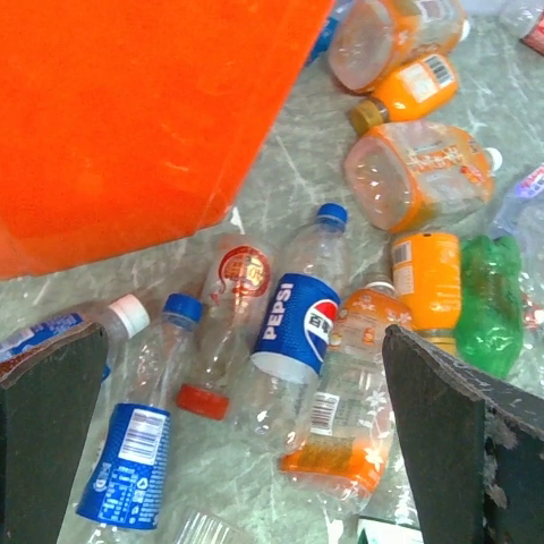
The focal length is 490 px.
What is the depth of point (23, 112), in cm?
23.4
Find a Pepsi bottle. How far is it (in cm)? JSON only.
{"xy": [275, 384], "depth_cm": 37.0}
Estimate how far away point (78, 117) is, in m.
0.252
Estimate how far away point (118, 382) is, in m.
0.394
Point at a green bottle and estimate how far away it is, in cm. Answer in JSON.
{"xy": [489, 331], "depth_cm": 45.1}
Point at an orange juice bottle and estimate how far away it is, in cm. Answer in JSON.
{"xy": [418, 87], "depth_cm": 53.1}
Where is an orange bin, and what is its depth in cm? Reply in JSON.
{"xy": [58, 119], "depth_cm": 24.7}
